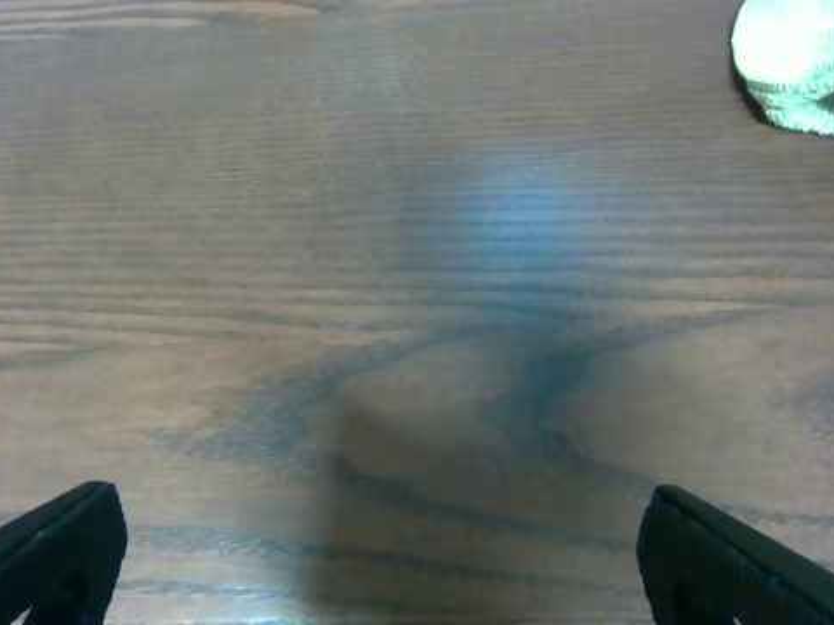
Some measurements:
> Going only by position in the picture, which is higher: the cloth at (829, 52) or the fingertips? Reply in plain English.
In the picture, the cloth at (829, 52) appears higher than the fingertips.
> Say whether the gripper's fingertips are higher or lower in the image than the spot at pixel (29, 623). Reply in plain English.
In the image, the gripper's fingertips appear higher than the spot at pixel (29, 623).
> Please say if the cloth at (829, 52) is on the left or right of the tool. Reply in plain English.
To line up with the cloth at (829, 52), the gripper must shift right.
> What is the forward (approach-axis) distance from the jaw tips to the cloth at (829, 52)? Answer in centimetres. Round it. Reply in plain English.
The cloth at (829, 52) lies ahead of the gripper tips, along the gripper axis, by 19 cm.
